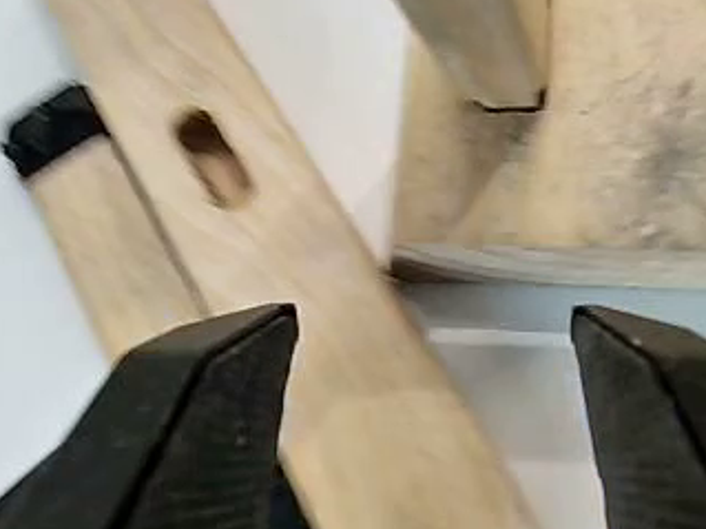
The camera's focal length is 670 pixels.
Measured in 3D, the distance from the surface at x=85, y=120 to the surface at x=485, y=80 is 112 mm.
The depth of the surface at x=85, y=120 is 182 mm.
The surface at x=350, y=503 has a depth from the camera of 125 mm.
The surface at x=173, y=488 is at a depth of 65 mm.
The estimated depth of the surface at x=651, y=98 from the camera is 121 mm.
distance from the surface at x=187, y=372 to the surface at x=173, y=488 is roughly 13 mm
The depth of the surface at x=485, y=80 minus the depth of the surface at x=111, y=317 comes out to -44 mm.
